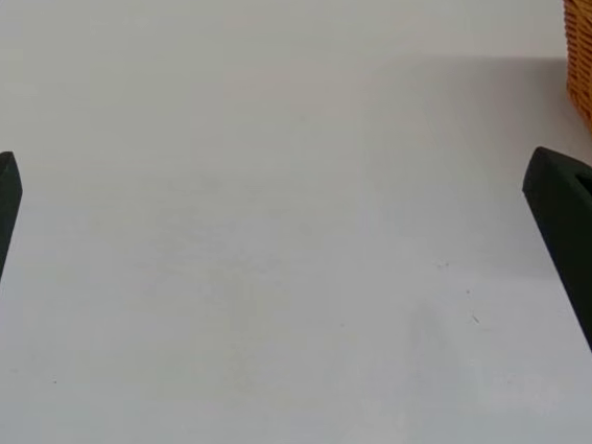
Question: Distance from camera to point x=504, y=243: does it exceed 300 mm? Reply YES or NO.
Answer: YES

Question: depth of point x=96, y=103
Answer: 437 mm

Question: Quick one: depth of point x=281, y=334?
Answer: 330 mm

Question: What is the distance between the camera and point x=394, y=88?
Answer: 478 mm

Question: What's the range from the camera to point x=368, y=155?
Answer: 426 mm

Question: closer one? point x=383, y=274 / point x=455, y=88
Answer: Point x=383, y=274

